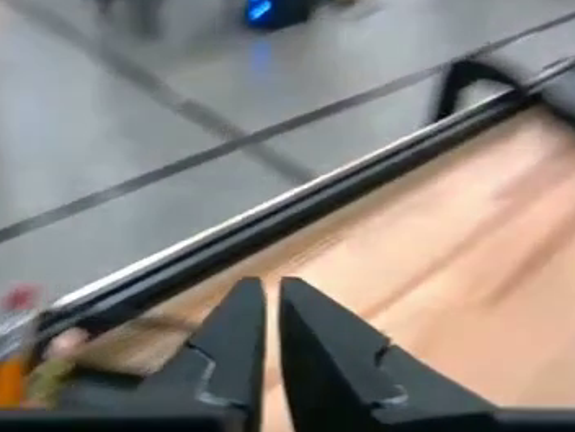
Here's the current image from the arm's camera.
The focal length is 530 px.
> What depth would a depth sensor at the camera report for the spot at pixel (533, 89), in mm?
About 641 millimeters
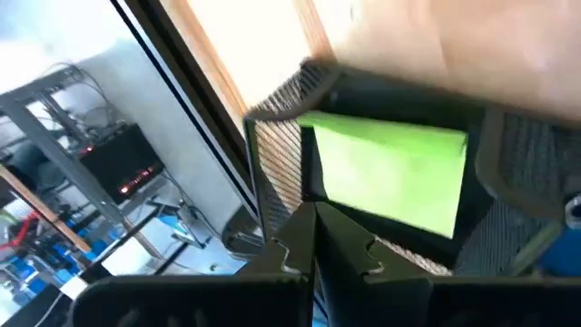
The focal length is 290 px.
> What depth would a depth sensor at the camera report for the spot at pixel (39, 293), in mm?
About 2082 millimeters
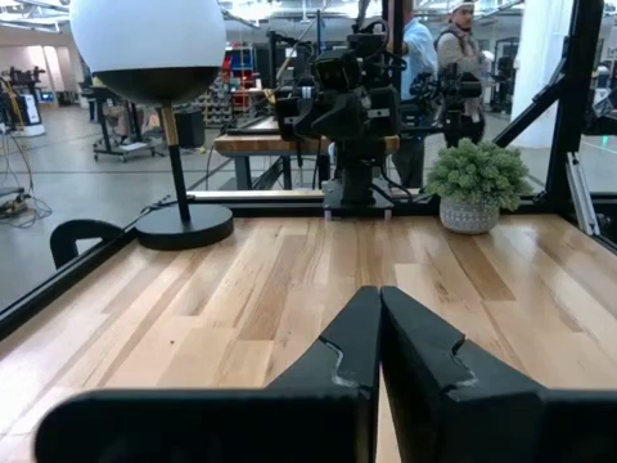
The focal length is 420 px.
> What depth would a depth sensor at the camera report for the spot at pixel (62, 326), in mm?
About 476 millimeters
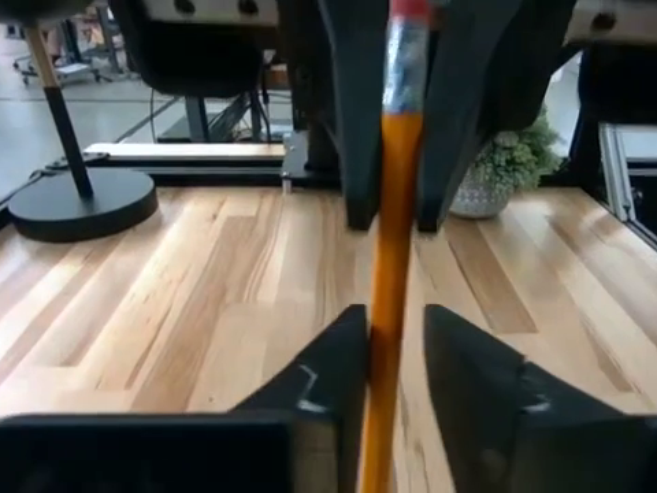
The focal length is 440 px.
> What depth would a depth sensor at the camera report for the spot at pixel (101, 247), in mm?
About 494 millimeters
